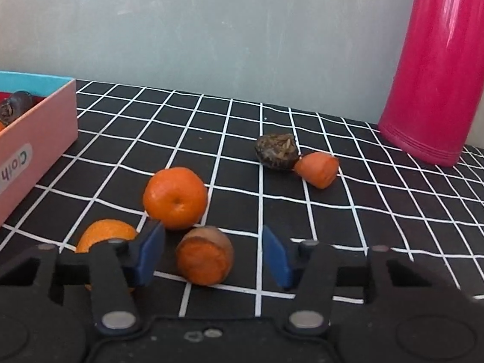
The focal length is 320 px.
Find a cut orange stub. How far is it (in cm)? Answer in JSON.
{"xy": [206, 255], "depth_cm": 15.7}
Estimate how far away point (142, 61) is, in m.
0.452
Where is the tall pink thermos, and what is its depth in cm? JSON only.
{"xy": [453, 34], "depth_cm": 28.4}
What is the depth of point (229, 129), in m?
0.345
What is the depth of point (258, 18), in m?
0.408
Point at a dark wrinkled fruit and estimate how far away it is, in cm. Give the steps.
Location: (276, 151)
Edges: (256, 153), (299, 151)
Span in the image = sqrt((299 - 256)^2 + (153 - 151)^2) = 43 px
True span ≈ 3.9 cm
Distance from the camera = focal length * true span / span in the image = 320 * 3.9 / 43 = 29.0 cm
